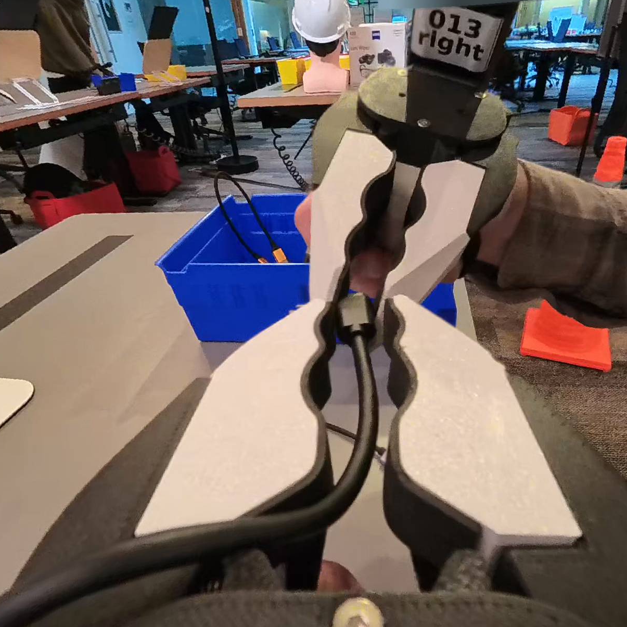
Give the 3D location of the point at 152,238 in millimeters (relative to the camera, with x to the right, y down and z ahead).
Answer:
(-276, -129, 784)

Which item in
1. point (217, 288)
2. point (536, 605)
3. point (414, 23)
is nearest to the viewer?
point (536, 605)

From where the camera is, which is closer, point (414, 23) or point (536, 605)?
point (536, 605)

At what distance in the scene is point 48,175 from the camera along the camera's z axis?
2.763 m

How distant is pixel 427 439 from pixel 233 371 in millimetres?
46

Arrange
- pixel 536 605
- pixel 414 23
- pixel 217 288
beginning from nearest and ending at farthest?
1. pixel 536 605
2. pixel 414 23
3. pixel 217 288

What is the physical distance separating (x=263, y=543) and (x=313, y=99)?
6.096 feet

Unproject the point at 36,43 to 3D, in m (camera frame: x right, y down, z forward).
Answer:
(-1.432, -1.404, 2.480)

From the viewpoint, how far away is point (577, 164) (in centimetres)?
326.9

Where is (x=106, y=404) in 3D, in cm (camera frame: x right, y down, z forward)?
(-19.4, 8.8, 42.1)

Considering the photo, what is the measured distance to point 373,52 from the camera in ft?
6.036

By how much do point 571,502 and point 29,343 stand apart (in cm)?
59.5

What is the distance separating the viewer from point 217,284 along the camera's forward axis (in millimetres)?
430

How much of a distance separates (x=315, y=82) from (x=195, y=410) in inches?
75.83

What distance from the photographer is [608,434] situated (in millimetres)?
1111

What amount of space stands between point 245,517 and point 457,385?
0.050 metres

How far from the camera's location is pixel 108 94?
113.85 inches

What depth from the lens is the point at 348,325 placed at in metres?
0.134

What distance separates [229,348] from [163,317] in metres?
0.121

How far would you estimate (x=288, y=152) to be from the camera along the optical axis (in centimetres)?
449.5

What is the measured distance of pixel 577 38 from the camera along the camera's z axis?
4690mm

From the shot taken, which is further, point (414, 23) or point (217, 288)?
point (217, 288)
